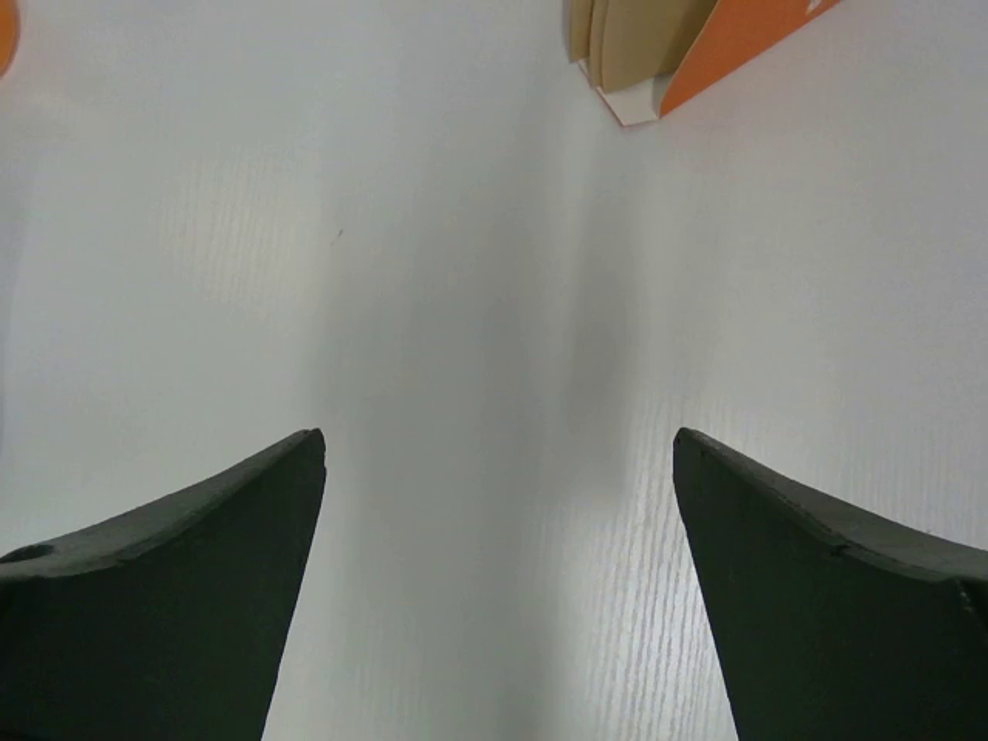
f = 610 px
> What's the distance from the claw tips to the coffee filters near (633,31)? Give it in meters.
0.219 m
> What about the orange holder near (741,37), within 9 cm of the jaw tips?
Nope
